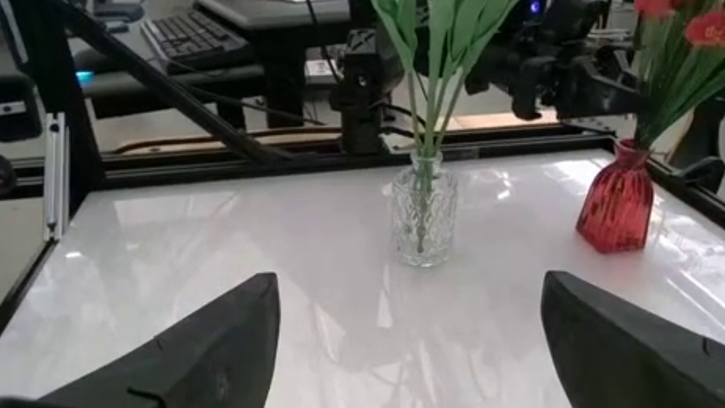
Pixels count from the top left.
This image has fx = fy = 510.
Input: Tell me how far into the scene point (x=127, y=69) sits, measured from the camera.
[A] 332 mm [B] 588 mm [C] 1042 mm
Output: B
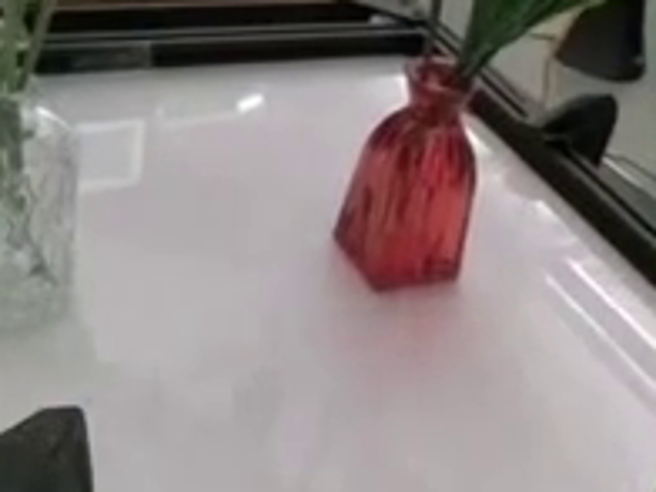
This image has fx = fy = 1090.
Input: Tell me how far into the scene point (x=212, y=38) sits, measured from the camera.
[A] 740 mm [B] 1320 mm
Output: A
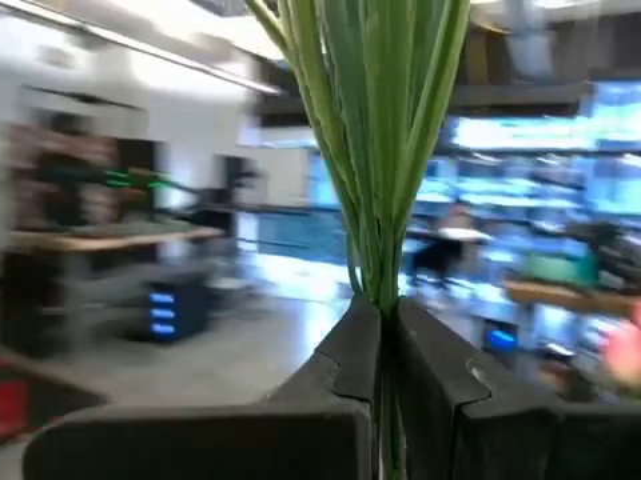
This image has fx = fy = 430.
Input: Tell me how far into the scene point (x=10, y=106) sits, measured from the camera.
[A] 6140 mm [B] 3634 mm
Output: B
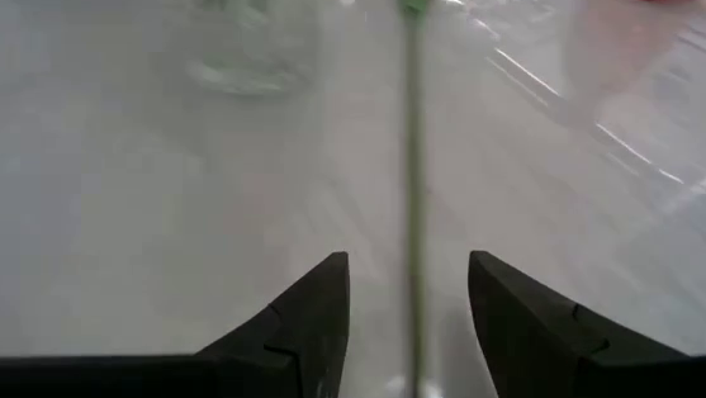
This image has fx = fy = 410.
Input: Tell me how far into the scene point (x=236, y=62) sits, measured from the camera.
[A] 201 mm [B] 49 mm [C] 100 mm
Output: A
